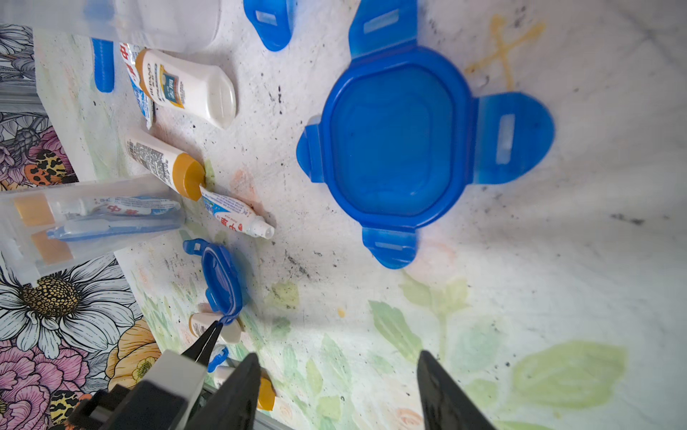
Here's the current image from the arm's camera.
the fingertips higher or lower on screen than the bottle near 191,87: lower
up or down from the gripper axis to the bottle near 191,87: up
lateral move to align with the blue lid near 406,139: 35 mm right
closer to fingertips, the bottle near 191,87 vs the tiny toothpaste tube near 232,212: the tiny toothpaste tube
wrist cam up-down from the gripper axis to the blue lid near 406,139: 69 mm up
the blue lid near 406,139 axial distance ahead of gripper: 66 mm
